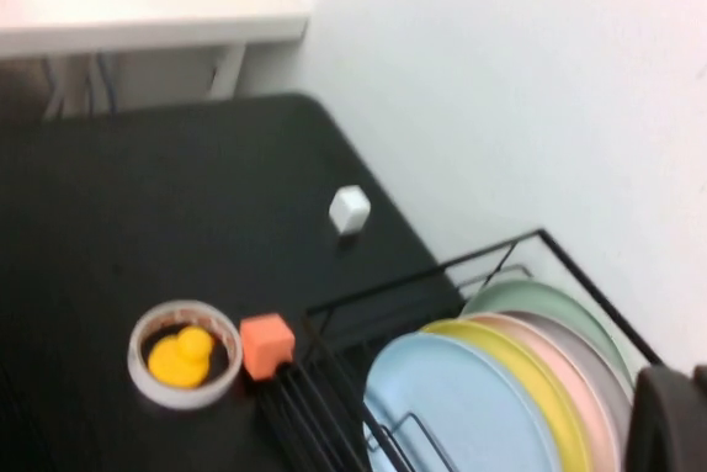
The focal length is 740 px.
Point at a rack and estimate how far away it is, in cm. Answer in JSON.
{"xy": [315, 413], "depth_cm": 65.3}
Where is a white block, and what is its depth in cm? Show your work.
Pixel: (349, 211)
Edges: (340, 190), (359, 229)
Size in the image = √((359 - 340)² + (229 - 190)²) = 43 px
Real size ≈ 4.9 cm
Depth = focal length · real size / size in the image = 740 · 4.9 / 43 = 84.3 cm
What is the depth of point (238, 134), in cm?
85.0
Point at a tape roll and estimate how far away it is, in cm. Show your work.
Pixel: (174, 312)
Edges: (128, 354), (242, 354)
Size in the image = 242 - 128 = 114 px
Real size ≈ 9.3 cm
Depth = focal length · real size / size in the image = 740 · 9.3 / 114 = 60.4 cm
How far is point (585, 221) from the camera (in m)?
0.735
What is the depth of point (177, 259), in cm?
71.1
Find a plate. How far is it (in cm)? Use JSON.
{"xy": [488, 427], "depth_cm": 54.3}
